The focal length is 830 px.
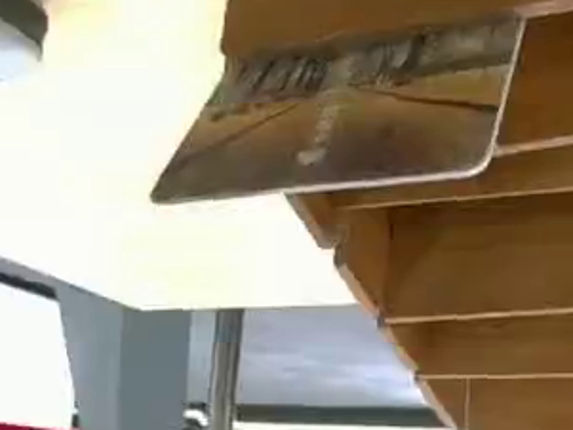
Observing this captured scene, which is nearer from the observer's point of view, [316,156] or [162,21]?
[316,156]

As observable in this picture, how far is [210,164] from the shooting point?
0.133 meters

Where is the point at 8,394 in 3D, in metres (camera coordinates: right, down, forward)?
(-1.230, 0.802, 3.643)

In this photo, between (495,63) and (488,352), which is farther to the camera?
(488,352)

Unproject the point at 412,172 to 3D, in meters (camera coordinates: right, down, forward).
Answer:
(0.017, -0.006, 0.113)

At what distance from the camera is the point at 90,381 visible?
1539mm

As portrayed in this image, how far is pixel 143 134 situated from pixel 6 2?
13.0 centimetres

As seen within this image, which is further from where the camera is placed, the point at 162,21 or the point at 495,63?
the point at 162,21

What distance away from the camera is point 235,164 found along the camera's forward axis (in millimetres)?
131

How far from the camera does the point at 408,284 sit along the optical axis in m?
0.207

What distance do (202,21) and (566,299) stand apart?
0.176 m

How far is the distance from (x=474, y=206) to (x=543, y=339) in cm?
4.0

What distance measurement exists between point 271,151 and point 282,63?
25mm

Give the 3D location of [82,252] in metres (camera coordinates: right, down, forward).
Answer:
(-0.148, 0.028, 0.606)

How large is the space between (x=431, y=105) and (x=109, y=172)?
0.344 meters

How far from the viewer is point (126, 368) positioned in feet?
4.968

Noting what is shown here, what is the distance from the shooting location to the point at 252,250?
1.847 feet

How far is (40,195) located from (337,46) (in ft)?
1.244

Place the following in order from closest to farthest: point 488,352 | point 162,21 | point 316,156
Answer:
point 316,156, point 488,352, point 162,21

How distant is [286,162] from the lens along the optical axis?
12.6 centimetres

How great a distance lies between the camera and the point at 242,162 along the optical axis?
0.429 feet

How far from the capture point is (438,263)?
0.670ft

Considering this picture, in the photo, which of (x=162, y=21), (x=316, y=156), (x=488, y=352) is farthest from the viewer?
(x=162, y=21)
